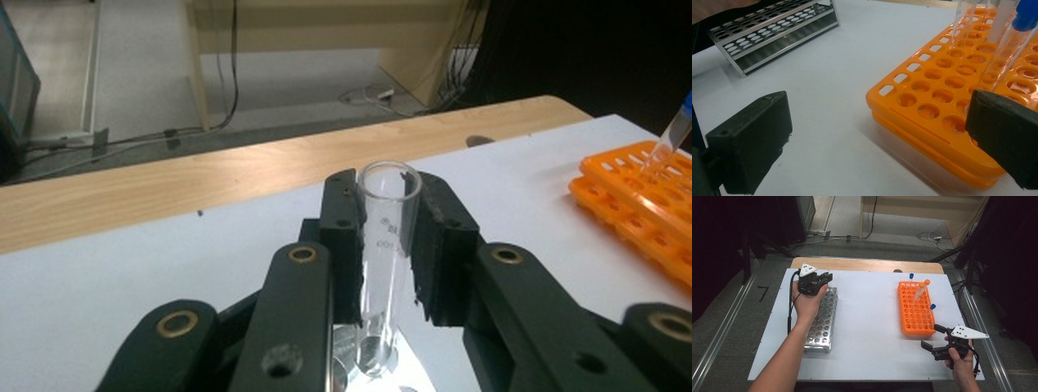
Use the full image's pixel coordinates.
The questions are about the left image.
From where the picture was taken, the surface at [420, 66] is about 1.9 m away.
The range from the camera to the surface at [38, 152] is 1.3 m.
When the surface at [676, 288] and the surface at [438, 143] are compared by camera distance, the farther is the surface at [438, 143].
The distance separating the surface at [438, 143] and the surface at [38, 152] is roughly 1.5 m.
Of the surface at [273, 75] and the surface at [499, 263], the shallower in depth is the surface at [499, 263].
